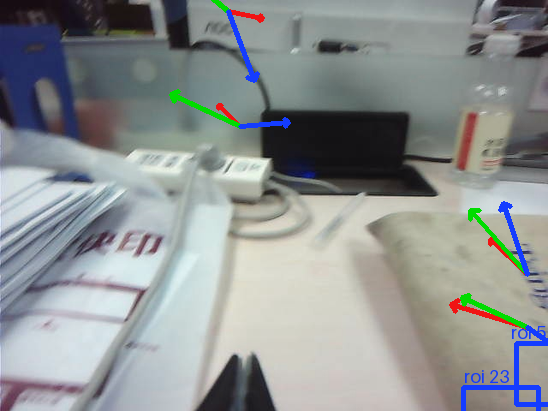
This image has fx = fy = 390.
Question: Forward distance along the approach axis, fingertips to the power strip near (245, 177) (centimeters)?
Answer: 37.6 centimetres

